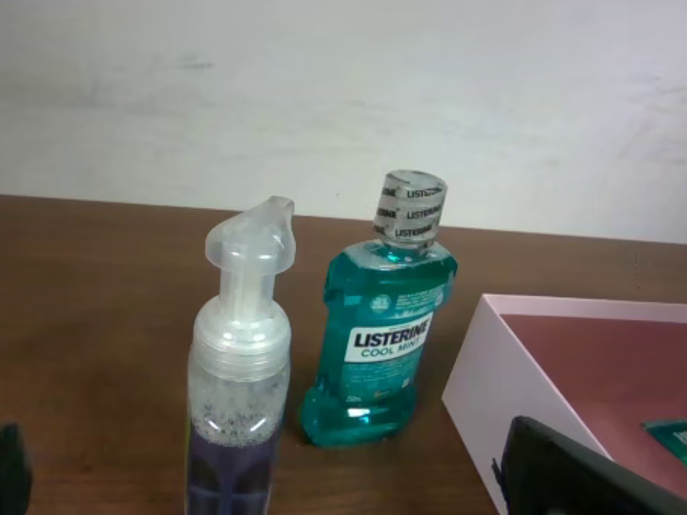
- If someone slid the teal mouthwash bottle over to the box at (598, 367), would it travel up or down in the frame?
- Down.
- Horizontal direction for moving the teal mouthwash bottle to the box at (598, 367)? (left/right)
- Right.
